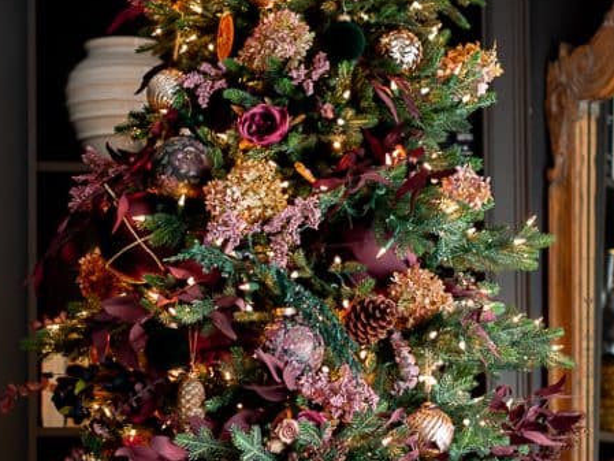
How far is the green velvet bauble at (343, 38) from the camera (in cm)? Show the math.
Edges: (320, 42), (366, 42)
Actual size ≈ 6.7 cm
Size in the image = 366 - 320 = 46 px
Focal length ≈ 1430 px
Depth = focal length × actual size / size in the image = 1430 × 6.7 / 46 = 208.3 cm
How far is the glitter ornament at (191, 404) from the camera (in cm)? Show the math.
Edges: (191, 373), (191, 426)
Actual size ≈ 7.7 cm
Size in the image = 426 - 373 = 53 px
Depth = focal length × actual size / size in the image = 1430 × 7.7 / 53 = 207.8 cm
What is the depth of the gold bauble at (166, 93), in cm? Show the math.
Edges: (164, 69), (164, 112)
Actual size ≈ 6.4 cm
Size in the image = 112 - 69 = 43 px
Depth = focal length × actual size / size in the image = 1430 × 6.4 / 43 = 212.8 cm
